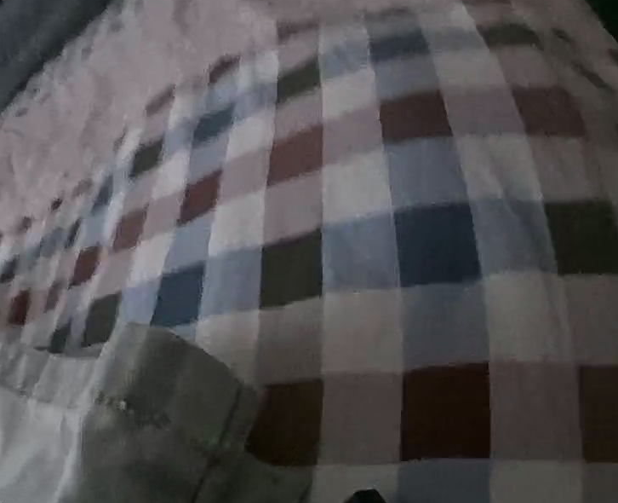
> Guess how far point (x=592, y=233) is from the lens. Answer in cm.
12.8
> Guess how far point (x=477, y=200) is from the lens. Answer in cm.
14.8
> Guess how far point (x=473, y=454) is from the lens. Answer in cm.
11.1
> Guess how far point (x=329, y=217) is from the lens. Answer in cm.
17.2
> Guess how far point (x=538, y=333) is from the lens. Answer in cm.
12.0
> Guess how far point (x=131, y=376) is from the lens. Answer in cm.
10.5
